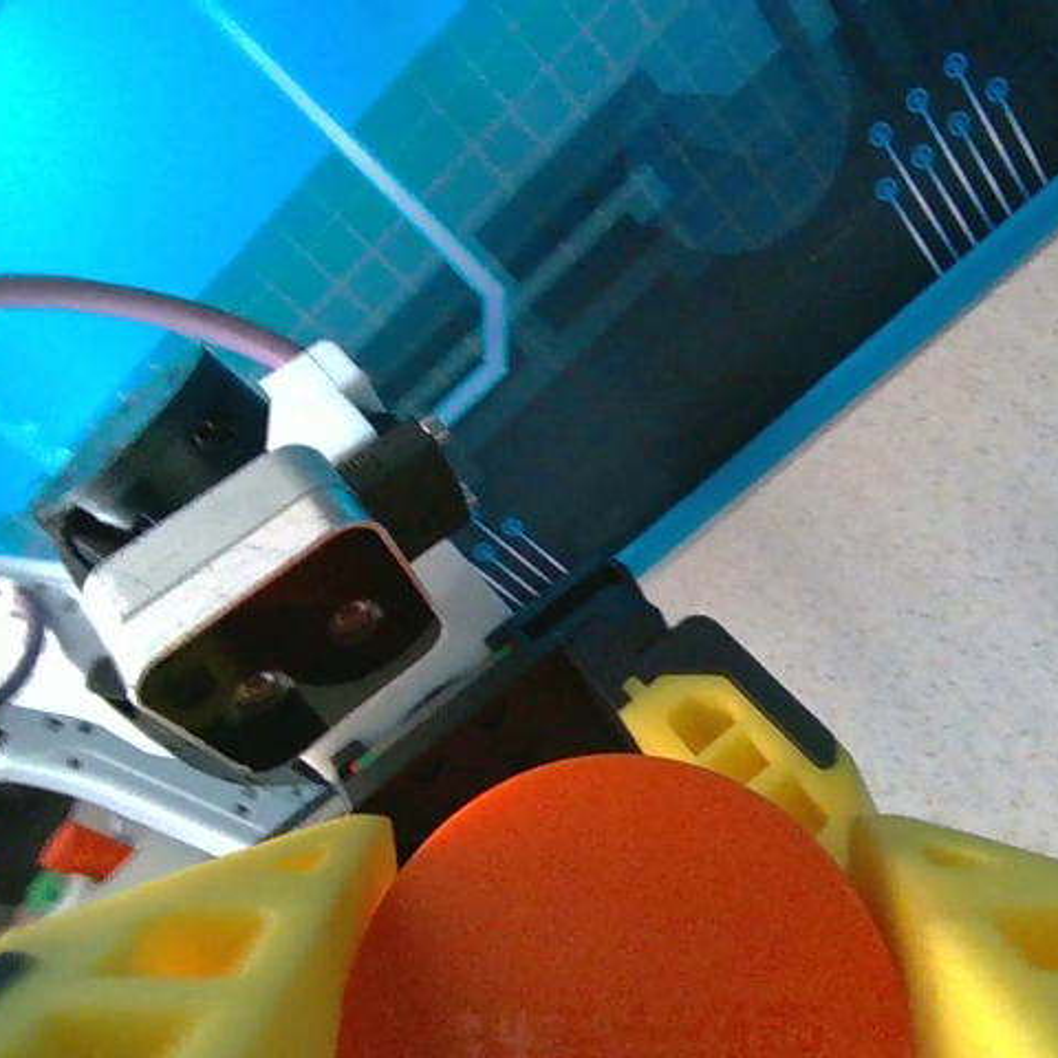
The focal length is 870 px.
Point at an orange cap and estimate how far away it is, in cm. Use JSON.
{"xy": [611, 904], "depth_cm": 7.3}
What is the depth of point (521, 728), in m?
0.175
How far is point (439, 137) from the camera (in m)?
0.625
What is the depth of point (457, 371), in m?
0.710
